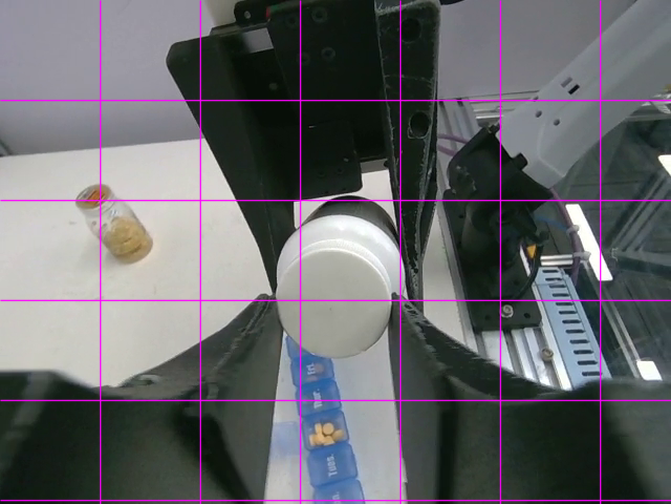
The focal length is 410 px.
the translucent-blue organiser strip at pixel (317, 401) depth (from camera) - 37 cm
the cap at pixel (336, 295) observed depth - 14 cm
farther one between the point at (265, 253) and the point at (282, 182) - the point at (282, 182)
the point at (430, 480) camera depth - 8 cm
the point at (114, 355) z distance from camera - 44 cm
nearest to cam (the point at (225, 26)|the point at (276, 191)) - the point at (225, 26)
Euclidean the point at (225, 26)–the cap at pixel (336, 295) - 11 cm
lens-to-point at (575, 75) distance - 32 cm
